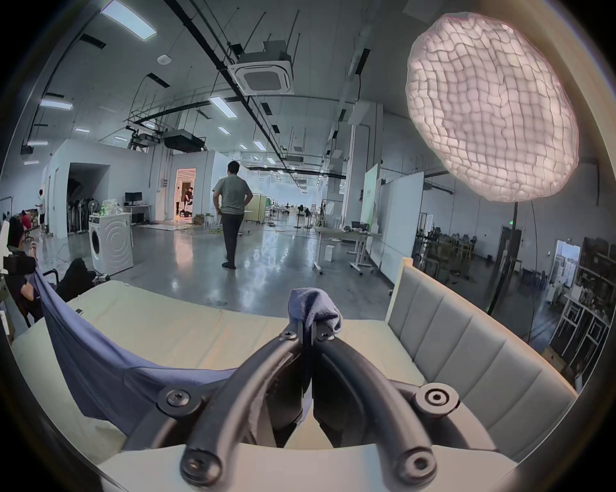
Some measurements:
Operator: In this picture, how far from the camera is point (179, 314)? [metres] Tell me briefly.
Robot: Approximately 0.76 metres.
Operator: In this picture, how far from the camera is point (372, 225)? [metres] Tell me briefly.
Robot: Approximately 3.44 metres.
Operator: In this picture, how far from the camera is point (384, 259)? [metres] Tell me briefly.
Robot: Approximately 3.20 metres.
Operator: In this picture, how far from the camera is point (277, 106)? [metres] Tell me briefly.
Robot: Approximately 5.20 metres.
